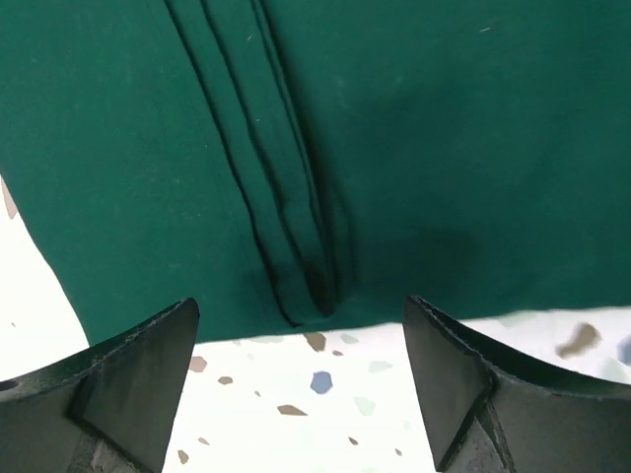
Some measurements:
Of the spot at pixel (470, 36) and the spot at pixel (271, 209), is the latter farther from the camera?
Yes.

Of the spot at pixel (212, 398) and the spot at pixel (68, 156), is the latter farther from the camera?
No.

Of the spot at pixel (578, 190) and the spot at pixel (256, 378), is the latter farther from the camera?
Yes.

